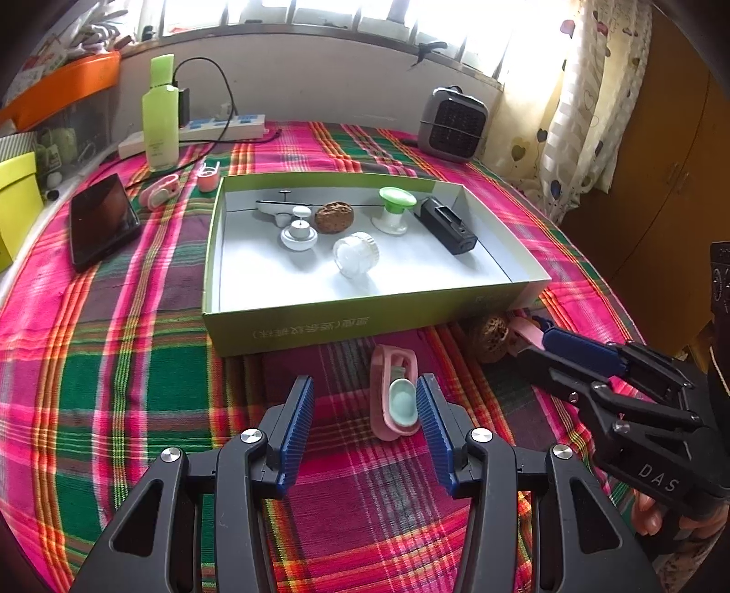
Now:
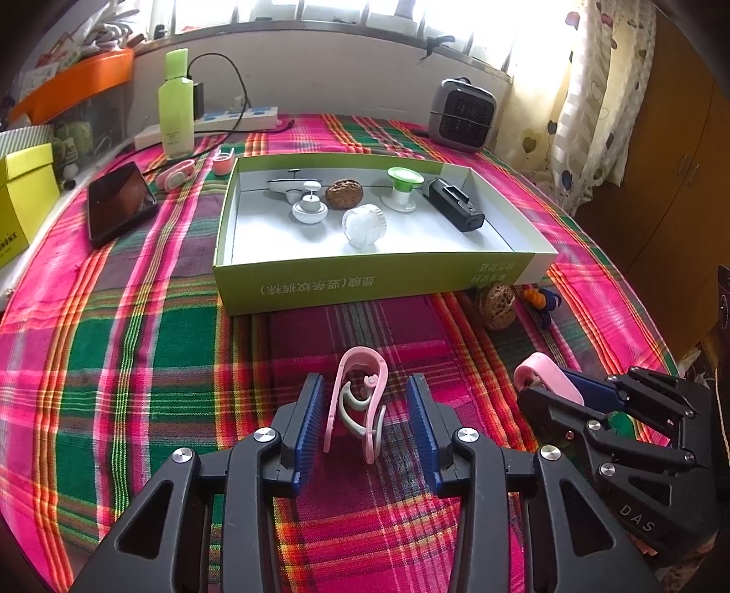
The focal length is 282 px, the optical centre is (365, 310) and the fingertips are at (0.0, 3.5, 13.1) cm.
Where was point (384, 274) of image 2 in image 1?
[379, 314]
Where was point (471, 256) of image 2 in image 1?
[465, 291]
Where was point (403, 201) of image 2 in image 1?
[394, 223]
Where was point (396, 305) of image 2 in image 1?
[390, 342]
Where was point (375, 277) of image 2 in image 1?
[369, 317]
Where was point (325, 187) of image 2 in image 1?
[315, 209]
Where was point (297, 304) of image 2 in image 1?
[289, 344]
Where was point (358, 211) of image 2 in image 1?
[350, 241]
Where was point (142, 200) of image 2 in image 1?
[125, 218]
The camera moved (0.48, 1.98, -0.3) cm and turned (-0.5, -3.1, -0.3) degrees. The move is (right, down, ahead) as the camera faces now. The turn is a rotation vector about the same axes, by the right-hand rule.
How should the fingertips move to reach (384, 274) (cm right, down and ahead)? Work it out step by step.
Same point in image 1: (379, 314)
Lens distortion: small
With the camera's turn undone = (379, 314) rotated by (0.5, 3.1, 0.3) degrees = (394, 312)
Shift in y = 312 − 274 = 38 px
Pixels from centre = 312 − 310 = 2 px
Depth = (focal length × move down − pixels from centre × move ahead) / shift = (282 × 1.98 − 2 × (-0.3)) / 38 = (558.36 − (-0.6)) / 38 = 558.96 / 38 = 14.7 cm
Right of the camera = (x − centre x) × depth / focal length = (384 − 365) × 14.7 / 282 = 1.0 cm
Down from the camera = (y − centre y) × depth / focal length = (274 − 310) × 14.7 / 282 = -1.9 cm
Offset = (right, down, depth) − fingertips = (1.0, -1.9, 14.7) − (0.0, 3.5, 13.1) = (1.0, -5.4, 1.6) cm
Between the fingers? no
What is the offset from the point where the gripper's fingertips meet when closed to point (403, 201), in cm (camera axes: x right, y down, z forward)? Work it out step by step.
Same point in image 1: (394, 223)
Lens distortion: too large to triangulate
Depth by eye ≈ 23.3 cm
Right of the camera ≈ 3.3 cm
Down from the camera ≈ -9.6 cm
Offset = (right, down, depth) − fingertips = (3.3, -9.6, 23.3) − (0.0, 3.5, 13.1) = (3.3, -13.1, 10.2) cm
Between the fingers? no
